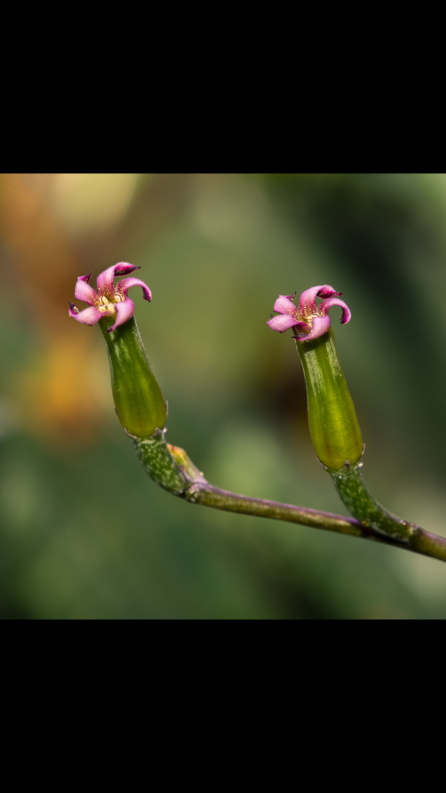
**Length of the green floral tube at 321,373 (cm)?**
Approx. 1.3cm

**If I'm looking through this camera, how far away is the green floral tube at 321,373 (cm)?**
Approx. 6.1cm

